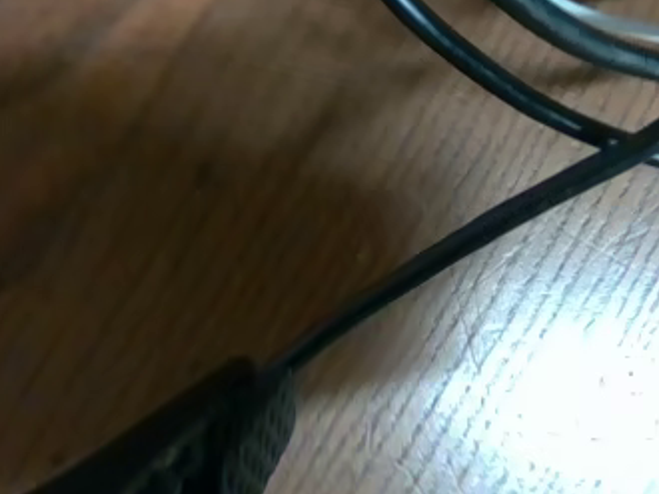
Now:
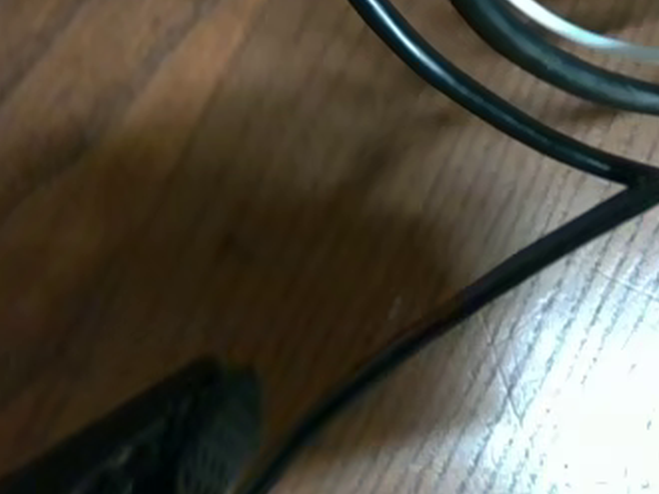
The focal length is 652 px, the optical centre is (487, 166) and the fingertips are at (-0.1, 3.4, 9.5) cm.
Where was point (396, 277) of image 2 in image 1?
[366, 221]
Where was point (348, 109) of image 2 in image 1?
[328, 53]
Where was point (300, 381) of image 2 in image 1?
[266, 315]
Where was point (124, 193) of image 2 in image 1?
[100, 114]
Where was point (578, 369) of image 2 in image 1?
[537, 322]
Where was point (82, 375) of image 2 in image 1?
[46, 294]
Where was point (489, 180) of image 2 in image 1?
[463, 134]
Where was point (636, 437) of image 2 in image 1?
[588, 393]
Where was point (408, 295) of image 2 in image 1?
[377, 239]
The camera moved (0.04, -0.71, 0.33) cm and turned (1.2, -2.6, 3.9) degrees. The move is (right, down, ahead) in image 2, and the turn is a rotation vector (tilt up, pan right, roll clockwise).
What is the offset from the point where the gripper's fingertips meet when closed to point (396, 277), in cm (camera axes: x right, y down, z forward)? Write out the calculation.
Same point in image 1: (366, 221)
Lens distortion: small
Corrected for the turn = (366, 221) rotated by (-1.2, 2.6, -3.9) degrees = (401, 241)
Shift in y = 241 - 277 = -36 px
Pixels from centre = 241 - 166 = 75 px
Depth = (focal length * move down - pixels from centre * move ahead) / shift = (652 * (-0.71) - 75 * 0.33) / (-36) = (-462.92 - 24.75) / (-36) = -487.67 / (-36) = 13.5 cm
Right of the camera = (x - centre x) * depth / focal length = (396 - 487) * 13.5 / 652 = -1.9 cm
Down from the camera = (y - centre y) * depth / focal length = (277 - 166) * 13.5 / 652 = 2.3 cm
Offset = (right, down, depth) - fingertips = (-1.9, 2.3, 13.5) - (-0.1, 3.4, 9.5) = (-1.8, -1.1, 4.0) cm
Is that point where the fingertips would close? no
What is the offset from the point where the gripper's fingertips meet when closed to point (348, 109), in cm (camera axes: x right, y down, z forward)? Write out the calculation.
Same point in image 1: (328, 53)
Lens distortion: small
Corrected for the turn = (328, 53) rotated by (-1.2, 2.6, -3.9) degrees = (353, 78)
Shift in y = 78 - 109 = -31 px
Pixels from centre = 78 - 166 = -88 px
Depth = (focal length * move down - pixels from centre * move ahead) / shift = (652 * (-0.71) - (-88) * 0.33) / (-31) = (-462.92 - (-29.04)) / (-31) = -433.88 / (-31) = 14.0 cm
Right of the camera = (x - centre x) * depth / focal length = (348 - 487) * 14.0 / 652 = -3.0 cm
Down from the camera = (y - centre y) * depth / focal length = (109 - 166) * 14.0 / 652 = -1.2 cm
Offset = (right, down, depth) - fingertips = (-3.0, -1.2, 14.0) - (-0.1, 3.4, 9.5) = (-2.9, -4.6, 4.5) cm
Is that point where the fingertips would close? no
